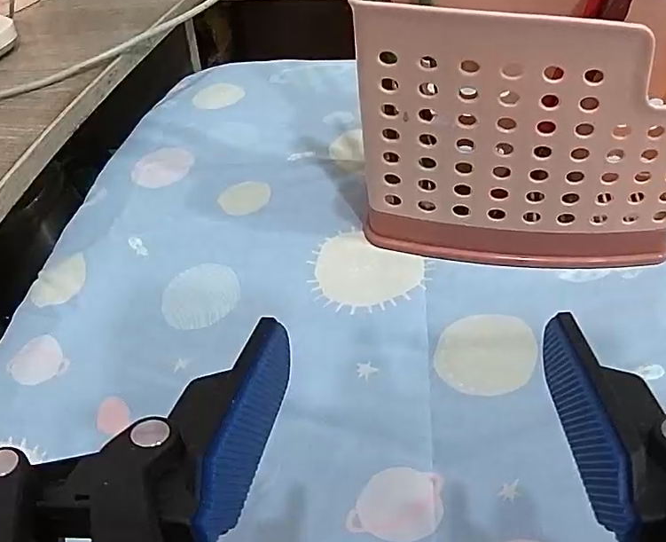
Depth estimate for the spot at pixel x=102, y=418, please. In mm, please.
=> I'd estimate 256 mm.
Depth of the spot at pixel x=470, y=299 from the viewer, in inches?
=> Somewhere near 11.1 in.
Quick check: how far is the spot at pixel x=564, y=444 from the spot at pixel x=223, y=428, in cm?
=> Roughly 19.0 cm in a straight line.
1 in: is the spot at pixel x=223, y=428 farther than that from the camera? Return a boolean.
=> true
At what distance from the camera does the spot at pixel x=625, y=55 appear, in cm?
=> About 19.5 cm.
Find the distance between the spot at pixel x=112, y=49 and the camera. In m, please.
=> Roughly 0.380 m.
